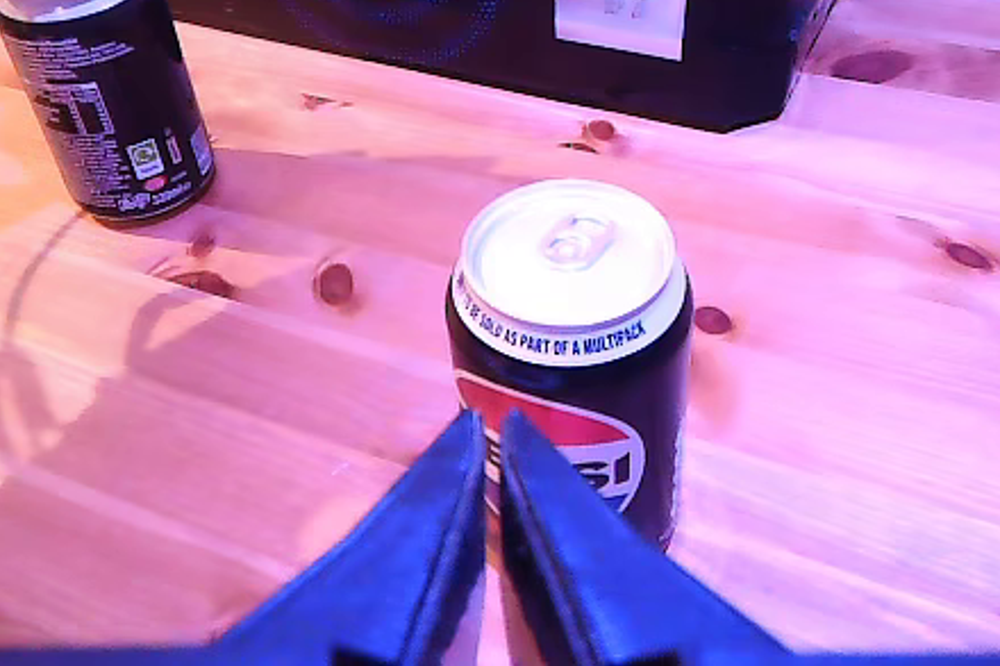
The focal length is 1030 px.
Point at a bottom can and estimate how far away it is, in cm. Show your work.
Position in the image: (567, 310)
Edges: (451, 349), (687, 368)
Span in the image = √((687 − 451)² + (368 − 349)²) = 237 px
Physical span ≈ 5.9 cm
Distance from the camera = focal length × physical span / span in the image = 1030 × 5.9 / 237 = 25.6 cm
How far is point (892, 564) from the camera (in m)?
0.311
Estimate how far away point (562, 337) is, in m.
0.243
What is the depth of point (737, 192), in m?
0.445
